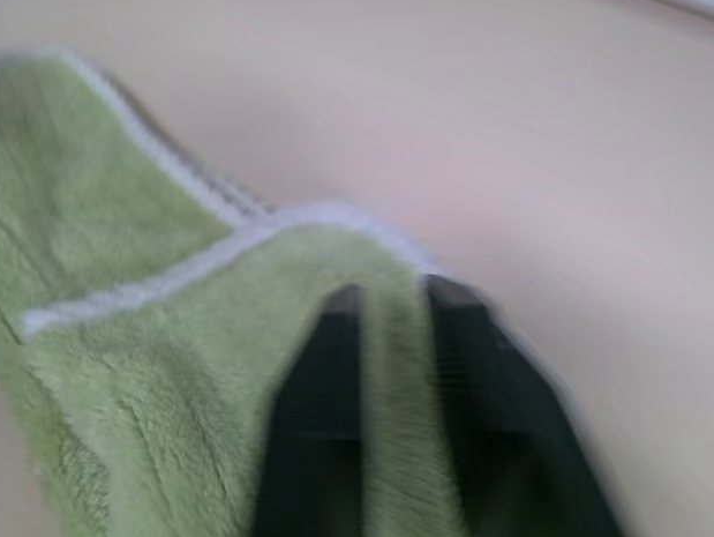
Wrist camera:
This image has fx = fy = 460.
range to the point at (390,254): 12.3 centimetres
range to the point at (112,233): 15.2 centimetres
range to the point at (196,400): 10.3 centimetres
